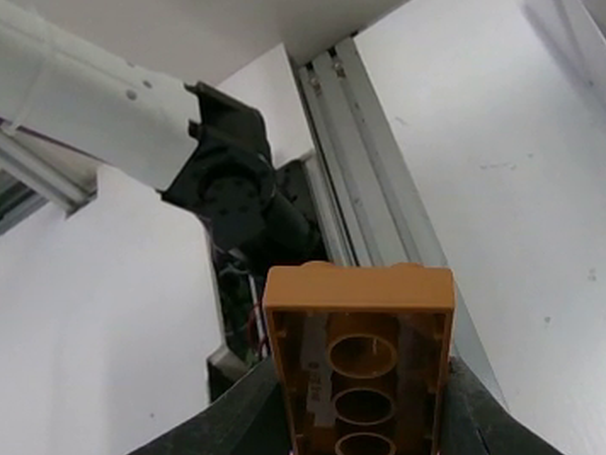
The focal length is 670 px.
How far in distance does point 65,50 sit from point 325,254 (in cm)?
23.2

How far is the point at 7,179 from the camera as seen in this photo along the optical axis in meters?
0.987

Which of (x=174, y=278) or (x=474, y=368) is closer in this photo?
(x=474, y=368)

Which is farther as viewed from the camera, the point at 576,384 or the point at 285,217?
the point at 285,217

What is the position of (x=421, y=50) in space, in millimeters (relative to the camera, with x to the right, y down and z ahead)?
(111, -164, 629)

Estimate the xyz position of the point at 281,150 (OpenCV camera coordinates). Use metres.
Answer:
(-0.019, -0.072, 0.651)

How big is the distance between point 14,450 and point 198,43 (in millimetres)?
446

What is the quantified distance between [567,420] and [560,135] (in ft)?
0.712

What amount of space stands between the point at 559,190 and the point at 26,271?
2.009 feet

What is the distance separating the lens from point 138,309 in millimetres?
647

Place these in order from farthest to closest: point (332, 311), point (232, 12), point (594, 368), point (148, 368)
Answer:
point (232, 12)
point (148, 368)
point (594, 368)
point (332, 311)

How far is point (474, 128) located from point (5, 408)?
52.0 centimetres

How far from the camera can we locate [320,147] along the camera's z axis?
0.637m

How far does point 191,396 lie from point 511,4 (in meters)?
0.437

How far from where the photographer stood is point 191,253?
649mm

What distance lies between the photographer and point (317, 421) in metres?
0.136

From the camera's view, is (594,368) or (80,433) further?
(80,433)

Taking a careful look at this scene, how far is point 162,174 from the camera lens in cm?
45.3

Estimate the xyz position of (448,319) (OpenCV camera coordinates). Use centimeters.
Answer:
(2.4, 1.5, 10.9)

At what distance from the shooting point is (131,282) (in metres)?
0.677

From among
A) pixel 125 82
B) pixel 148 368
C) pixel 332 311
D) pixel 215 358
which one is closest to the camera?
pixel 332 311

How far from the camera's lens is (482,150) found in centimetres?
51.5

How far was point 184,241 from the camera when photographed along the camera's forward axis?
666 millimetres
